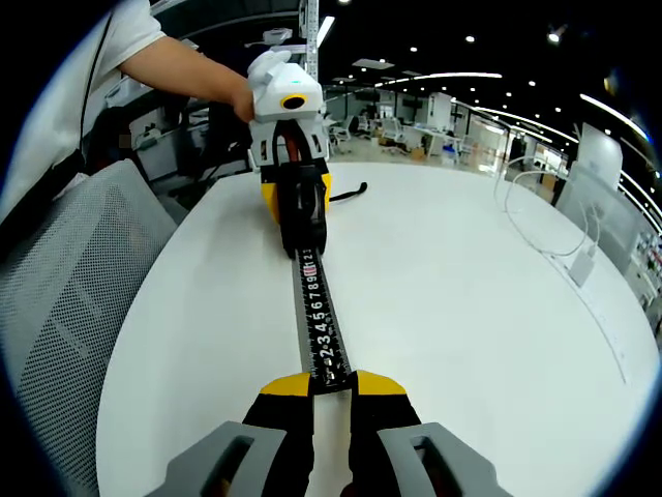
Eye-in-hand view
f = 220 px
Seen from the camera, pixel x=363, y=142 lies at a depth of 4299 mm.
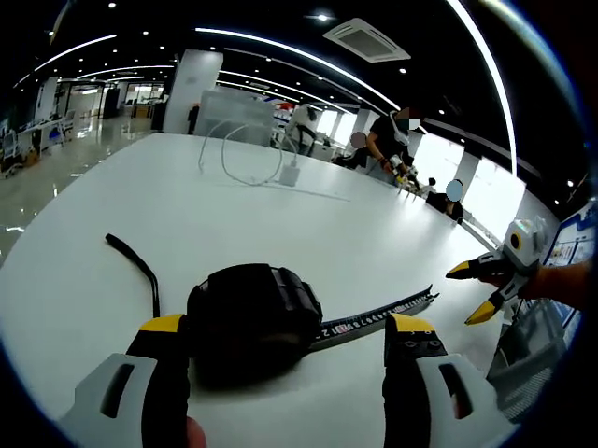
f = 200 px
Seen from the camera, pixel x=320, y=243 lies at a depth of 330 mm.
